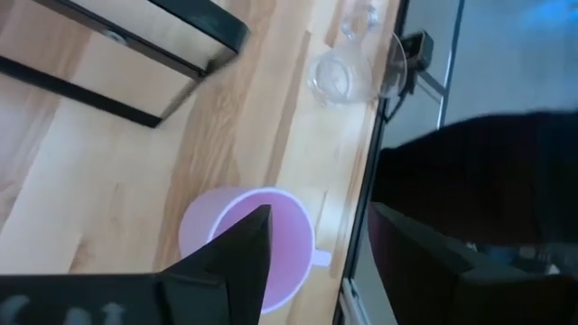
What planar move lines the claw up with the cup near (295, 246), no forward motion in cm?
left 0.7, down 9.0

If the gripper moves 6 cm in the direction it points, is it still short of the cup near (295, 246), or not?
Yep

